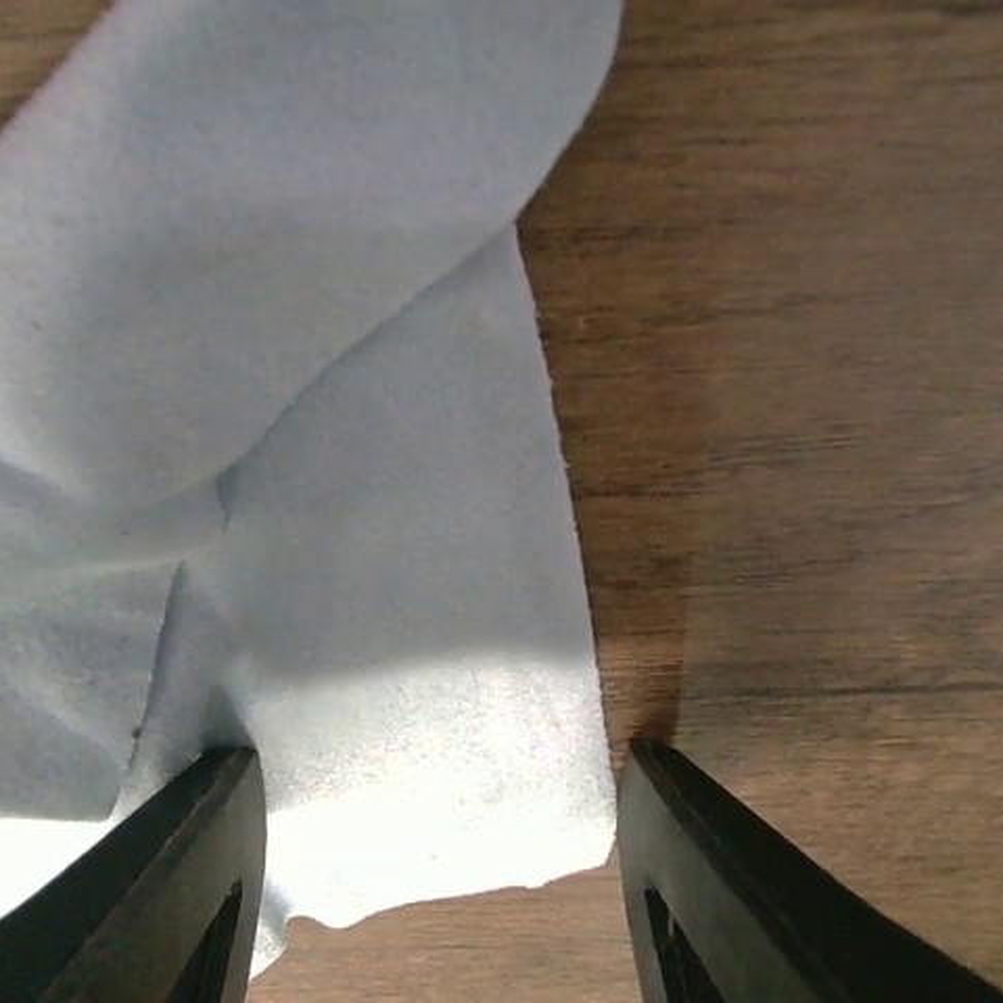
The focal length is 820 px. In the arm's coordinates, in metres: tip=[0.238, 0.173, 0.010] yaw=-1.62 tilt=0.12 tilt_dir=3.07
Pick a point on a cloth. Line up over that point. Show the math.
Cloth: at (166, 460)
Going straight down, the gripper lands at: (442, 788)
Error right in the image ≈ -0.023 m
Error up in the image ≈ 0.046 m
Image right, in the arm's axes = (cos(yaw), sin(yaw)) = (cos(-1.62), sin(-1.62)) = (-0.049, -0.999)
Image up, in the arm's axes = (-sin(yaw), cos(yaw)) = (0.999, -0.049)
Move = error right × image right + error up × image up = -0.023 × (-0.049, -0.999) + 0.046 × (0.999, -0.049) = (0.047, 0.021) m
New position = tip + move = (0.238, 0.173) + (0.047, 0.021) = (0.285, 0.194) m
Length of the move = √(0.047² + 0.021²) = 0.051 m
Already lined up (within 0.02 m)? 0.051 ≥ 0.02, so no
